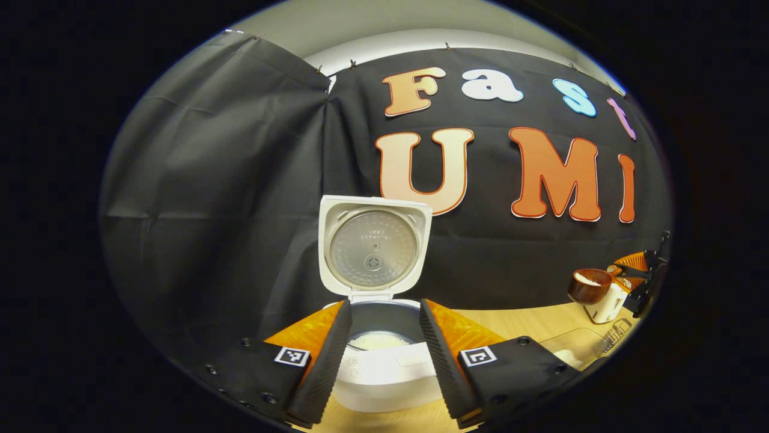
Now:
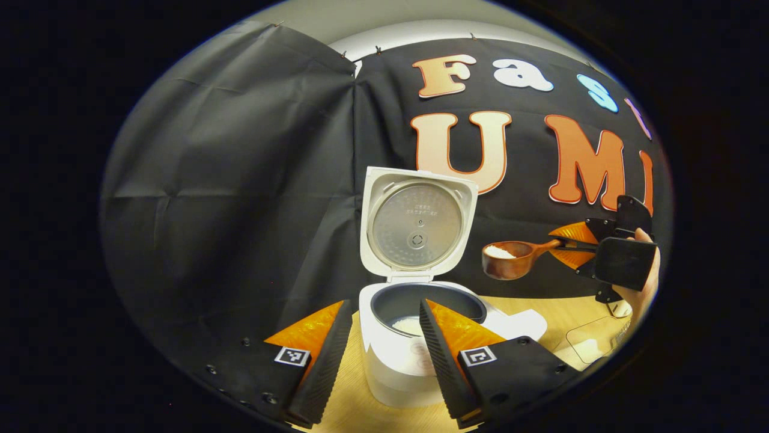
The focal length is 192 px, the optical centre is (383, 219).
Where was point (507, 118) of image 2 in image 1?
[469, 134]
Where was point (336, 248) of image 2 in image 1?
[306, 266]
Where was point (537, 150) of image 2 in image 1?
[499, 166]
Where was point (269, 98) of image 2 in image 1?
[241, 120]
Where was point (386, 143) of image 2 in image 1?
[353, 163]
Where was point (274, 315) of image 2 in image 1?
[253, 328]
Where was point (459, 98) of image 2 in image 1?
[424, 115]
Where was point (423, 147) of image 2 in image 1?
[386, 168]
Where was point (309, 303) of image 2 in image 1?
[284, 317]
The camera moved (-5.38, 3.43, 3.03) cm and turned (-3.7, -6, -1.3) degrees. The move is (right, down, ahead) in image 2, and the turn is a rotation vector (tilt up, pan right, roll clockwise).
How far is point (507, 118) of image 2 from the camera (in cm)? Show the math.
Same point in image 1: (469, 134)
Lens distortion: too large to triangulate
Depth by eye ~ 43.2 cm
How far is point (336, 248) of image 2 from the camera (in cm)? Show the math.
Same point in image 1: (306, 266)
Lens distortion: too large to triangulate
Depth by eye ~ 70.6 cm
